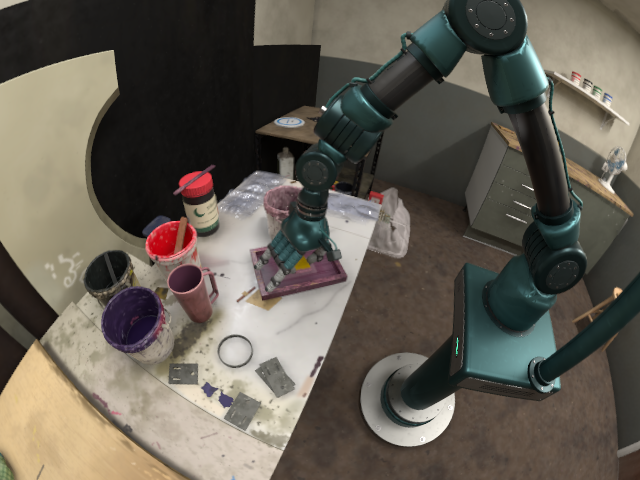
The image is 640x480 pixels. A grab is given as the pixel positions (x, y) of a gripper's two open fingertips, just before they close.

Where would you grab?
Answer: [[175, 307], [212, 286]]

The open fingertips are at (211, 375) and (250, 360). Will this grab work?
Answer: No

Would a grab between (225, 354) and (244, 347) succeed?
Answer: No

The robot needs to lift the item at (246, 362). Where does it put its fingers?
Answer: [[216, 358], [254, 343]]

